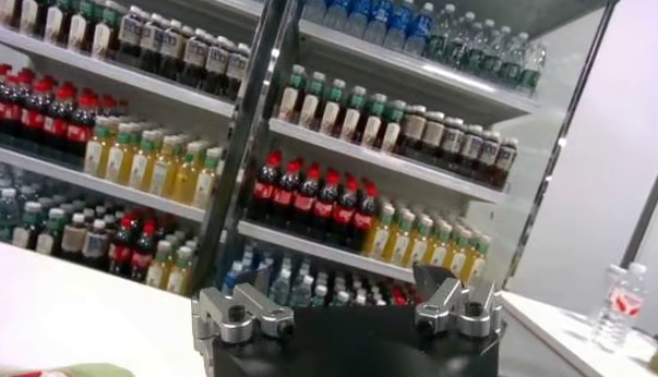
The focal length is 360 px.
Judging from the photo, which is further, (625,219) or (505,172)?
(625,219)

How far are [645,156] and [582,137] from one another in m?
0.358

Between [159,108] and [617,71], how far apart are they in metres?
2.110

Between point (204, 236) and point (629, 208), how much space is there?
2.072m

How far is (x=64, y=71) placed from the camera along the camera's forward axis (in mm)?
1422

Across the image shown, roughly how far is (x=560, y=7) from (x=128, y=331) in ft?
4.864

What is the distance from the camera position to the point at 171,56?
1.164 metres

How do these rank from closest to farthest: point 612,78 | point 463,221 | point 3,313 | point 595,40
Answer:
point 3,313, point 595,40, point 463,221, point 612,78

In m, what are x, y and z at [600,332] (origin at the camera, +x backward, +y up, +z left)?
(-0.861, -0.354, -0.666)

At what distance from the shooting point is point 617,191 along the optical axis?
71.67 inches

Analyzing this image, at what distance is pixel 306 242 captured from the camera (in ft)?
3.900

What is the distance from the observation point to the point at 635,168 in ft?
5.923

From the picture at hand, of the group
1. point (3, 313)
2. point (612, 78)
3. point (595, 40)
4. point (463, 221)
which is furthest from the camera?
point (612, 78)

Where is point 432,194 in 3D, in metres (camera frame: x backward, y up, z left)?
(-1.563, -0.027, -0.450)

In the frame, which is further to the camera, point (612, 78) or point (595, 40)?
point (612, 78)

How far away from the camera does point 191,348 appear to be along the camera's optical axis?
1.290ft

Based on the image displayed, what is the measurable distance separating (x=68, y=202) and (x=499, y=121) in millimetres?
1679

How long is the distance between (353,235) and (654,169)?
1693 mm

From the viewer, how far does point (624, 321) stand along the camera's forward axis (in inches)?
32.96

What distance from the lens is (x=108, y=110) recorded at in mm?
1257

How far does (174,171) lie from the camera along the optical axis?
3.924 feet

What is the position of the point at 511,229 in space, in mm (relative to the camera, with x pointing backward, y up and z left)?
(-1204, -138, -615)

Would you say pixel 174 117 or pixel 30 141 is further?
pixel 174 117
